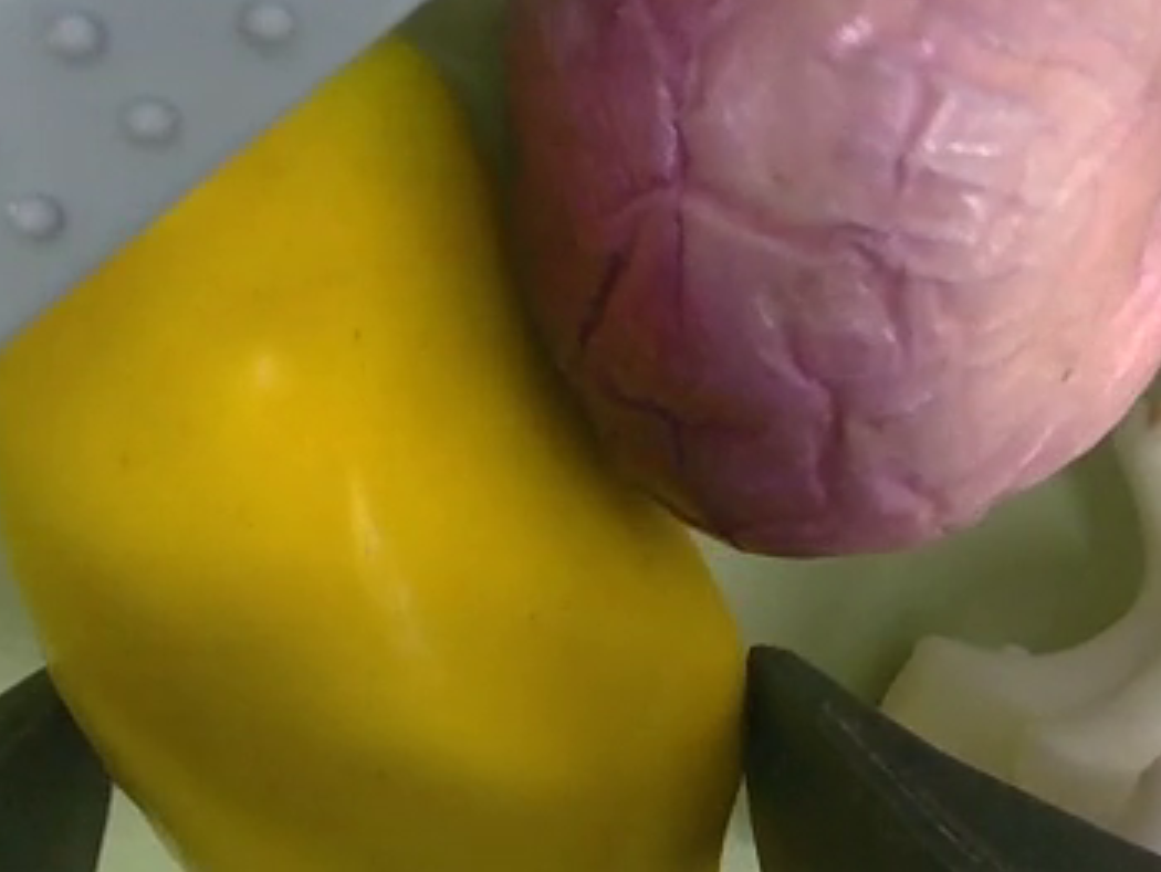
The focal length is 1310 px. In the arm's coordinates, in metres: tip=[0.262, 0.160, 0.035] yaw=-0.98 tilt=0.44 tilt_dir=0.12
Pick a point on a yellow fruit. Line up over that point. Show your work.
Yellow fruit: at (409, 668)
Spot straight below the gripper: (426, 679)
Offset right in the picture: about -0.008 m
Offset up in the picture: about 0.028 m
Picture right, in the arm's axes = (cos(yaw), sin(yaw)) = (cos(-0.98), sin(-0.98)) = (0.557, -0.830)
Picture up, in the arm's axes = (-sin(yaw), cos(yaw)) = (0.830, 0.557)
Move = offset right * picture right + offset up * picture up = -0.008 * (0.557, -0.830) + 0.028 * (0.830, 0.557) = (0.019, 0.022) m
New position = tip + move = (0.262, 0.160) + (0.019, 0.022) = (0.281, 0.182) m
Length of the move = sqrt(0.019^2 + 0.022^2) = 0.029 m
Lined up before the move (within 0.02 m)? 0.029 >= 0.02, so no
